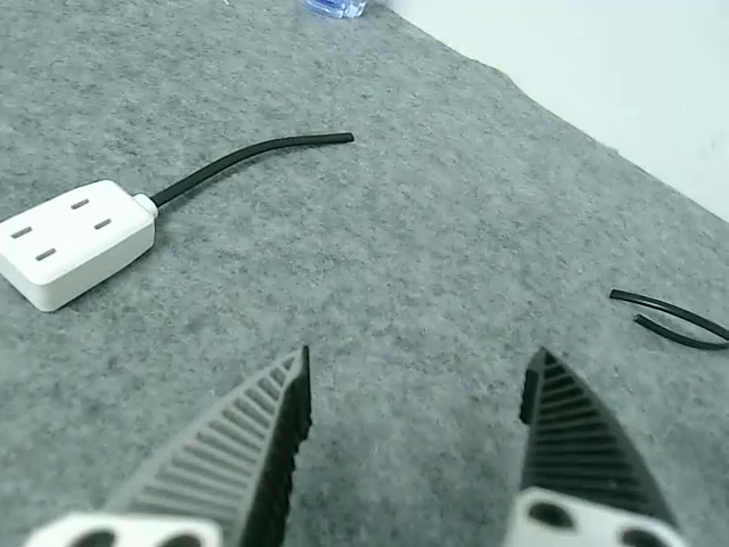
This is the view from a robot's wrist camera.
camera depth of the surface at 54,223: 18 centimetres.
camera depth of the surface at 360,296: 22 centimetres.
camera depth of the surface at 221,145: 25 centimetres.
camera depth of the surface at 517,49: 39 centimetres.
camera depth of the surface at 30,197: 20 centimetres.
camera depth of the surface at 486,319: 24 centimetres.
